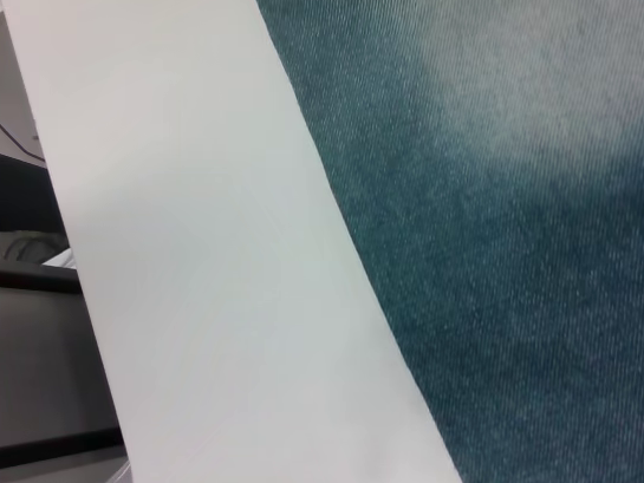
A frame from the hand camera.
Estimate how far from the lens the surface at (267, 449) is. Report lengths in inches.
about 9 inches
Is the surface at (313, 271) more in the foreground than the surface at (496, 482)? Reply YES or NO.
NO
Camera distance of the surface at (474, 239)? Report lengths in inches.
about 8 inches
